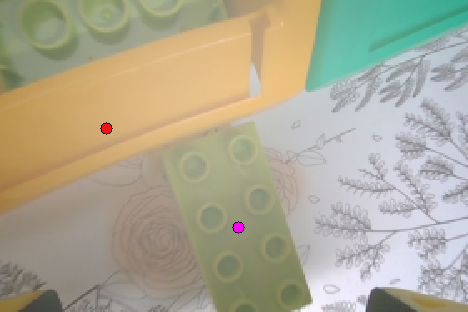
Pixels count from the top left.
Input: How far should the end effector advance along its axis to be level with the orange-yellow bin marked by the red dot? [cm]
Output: 0.7 cm
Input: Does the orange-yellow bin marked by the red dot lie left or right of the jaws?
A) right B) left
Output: B
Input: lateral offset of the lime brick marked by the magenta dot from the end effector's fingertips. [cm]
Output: 0.8 cm to the right
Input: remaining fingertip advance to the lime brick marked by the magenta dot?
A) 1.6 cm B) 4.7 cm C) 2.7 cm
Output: A
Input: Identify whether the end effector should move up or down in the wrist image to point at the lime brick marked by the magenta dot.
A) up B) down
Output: A
